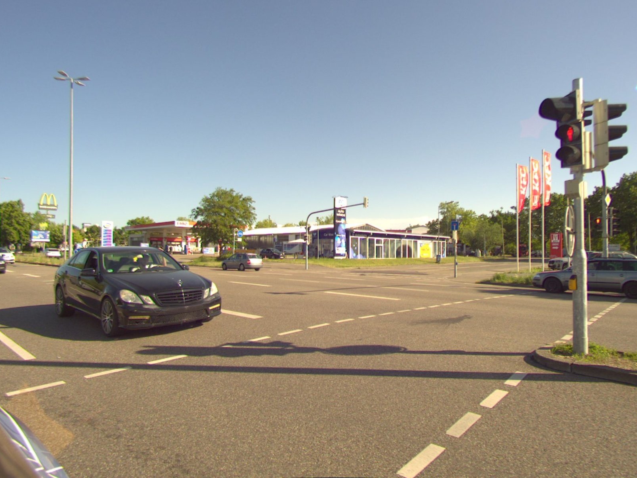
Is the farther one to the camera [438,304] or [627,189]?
[627,189]

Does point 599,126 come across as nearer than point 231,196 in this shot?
Yes

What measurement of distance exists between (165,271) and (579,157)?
307 inches

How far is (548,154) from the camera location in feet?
96.5

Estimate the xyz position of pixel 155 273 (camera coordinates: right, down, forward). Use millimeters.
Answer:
(-3381, 703, 8442)

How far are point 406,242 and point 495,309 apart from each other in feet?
174

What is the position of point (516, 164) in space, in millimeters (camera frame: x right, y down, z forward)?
(16735, -6126, 32814)

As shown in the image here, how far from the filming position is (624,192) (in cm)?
6560

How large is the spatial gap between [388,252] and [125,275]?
5265 centimetres

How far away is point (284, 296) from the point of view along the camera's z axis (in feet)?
41.0

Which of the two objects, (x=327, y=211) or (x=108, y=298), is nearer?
(x=108, y=298)

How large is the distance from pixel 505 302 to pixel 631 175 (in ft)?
247

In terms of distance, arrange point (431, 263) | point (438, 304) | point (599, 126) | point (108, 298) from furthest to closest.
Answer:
point (431, 263)
point (438, 304)
point (108, 298)
point (599, 126)

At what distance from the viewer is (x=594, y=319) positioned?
8.31 m

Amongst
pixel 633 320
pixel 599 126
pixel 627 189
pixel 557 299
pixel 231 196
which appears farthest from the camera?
pixel 627 189

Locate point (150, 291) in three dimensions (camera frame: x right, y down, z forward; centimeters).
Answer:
(-318, 97, 770)

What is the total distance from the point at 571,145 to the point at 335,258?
145 feet

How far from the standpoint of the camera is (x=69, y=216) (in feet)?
103

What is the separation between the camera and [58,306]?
9.19 m

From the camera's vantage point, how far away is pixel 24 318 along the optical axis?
344 inches

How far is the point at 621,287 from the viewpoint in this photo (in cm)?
1422

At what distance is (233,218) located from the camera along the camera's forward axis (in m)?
49.4

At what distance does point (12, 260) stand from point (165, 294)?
38230 mm
